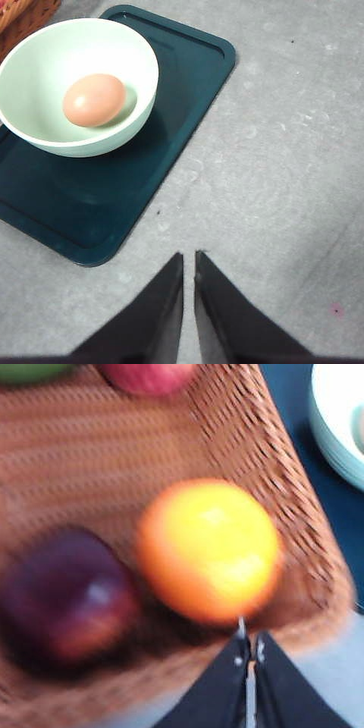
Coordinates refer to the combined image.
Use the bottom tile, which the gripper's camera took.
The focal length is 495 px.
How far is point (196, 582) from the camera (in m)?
0.246
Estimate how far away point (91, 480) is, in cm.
31.7
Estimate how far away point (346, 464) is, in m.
0.332
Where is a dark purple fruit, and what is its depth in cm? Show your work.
Location: (66, 600)
Edge pixels: (24, 551), (110, 644)
Size in the image = √((110 − 24)² + (644 − 551)²) = 127 px
True size ≈ 5.9 cm
Distance = focal length × true size / size in the image = 495 × 5.9 / 127 = 23.0 cm
